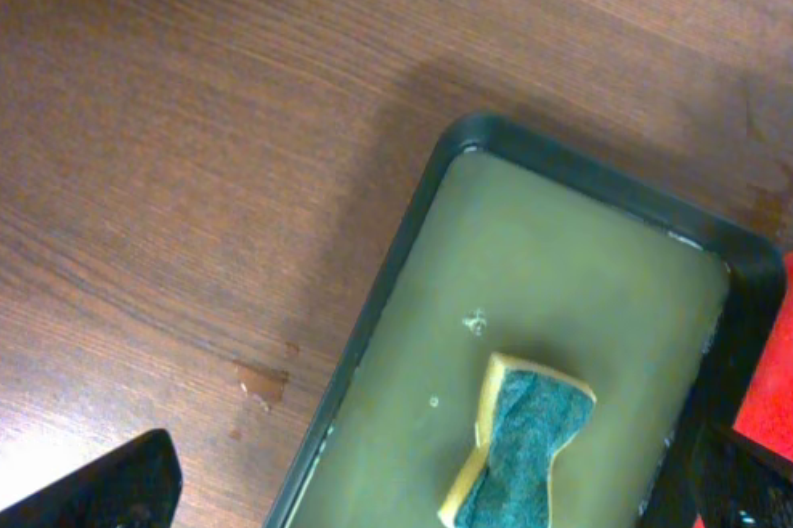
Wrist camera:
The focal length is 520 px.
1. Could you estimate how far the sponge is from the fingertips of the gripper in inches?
7 in
